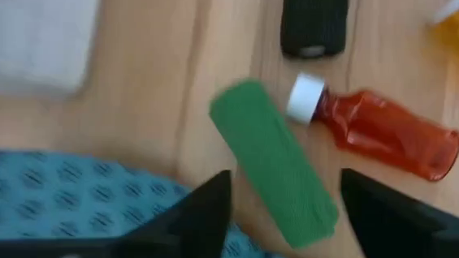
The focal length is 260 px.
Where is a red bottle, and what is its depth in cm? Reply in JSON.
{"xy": [379, 133], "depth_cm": 16.5}
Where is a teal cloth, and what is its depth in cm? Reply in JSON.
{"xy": [79, 202], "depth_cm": 13.9}
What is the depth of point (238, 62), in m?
0.20
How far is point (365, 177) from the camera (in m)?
0.10
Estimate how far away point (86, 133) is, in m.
0.20
